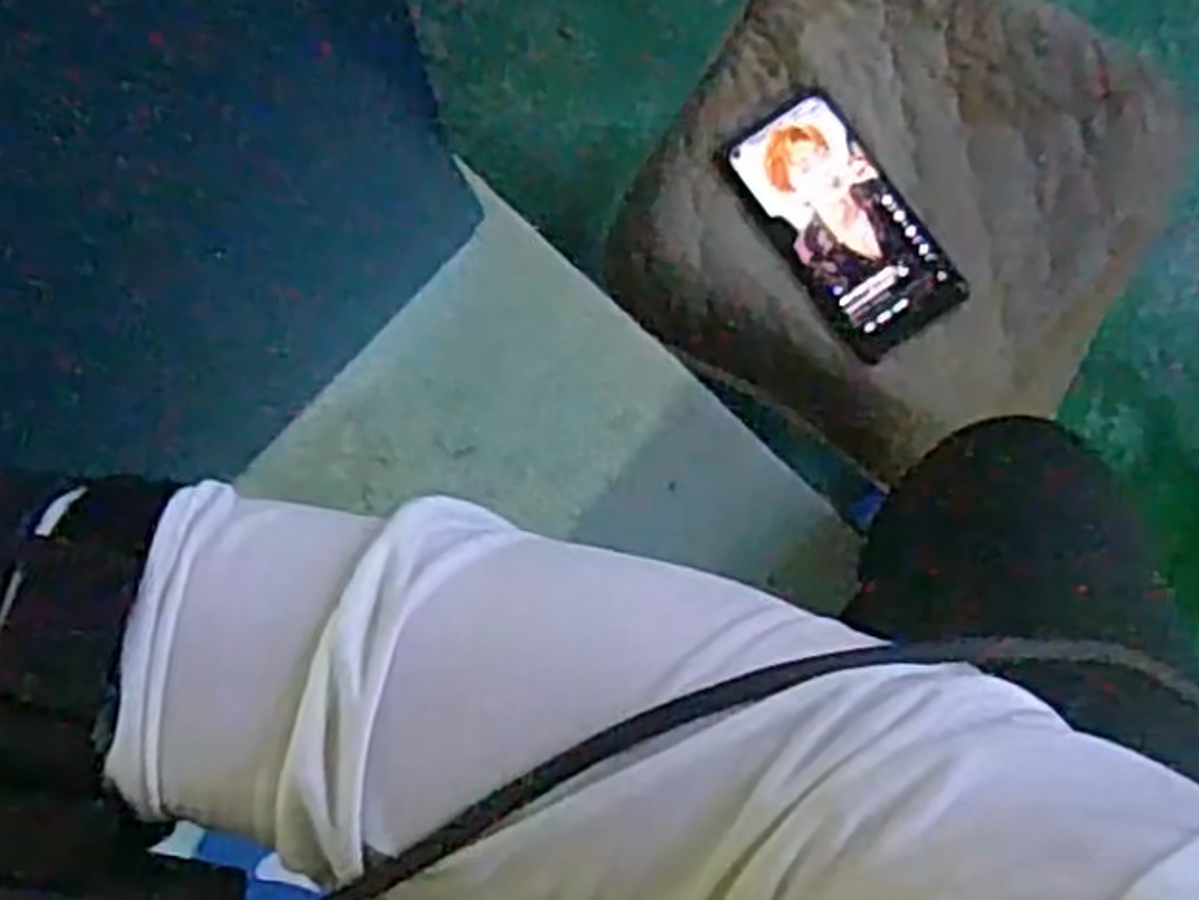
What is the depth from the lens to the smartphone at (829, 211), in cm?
79.1
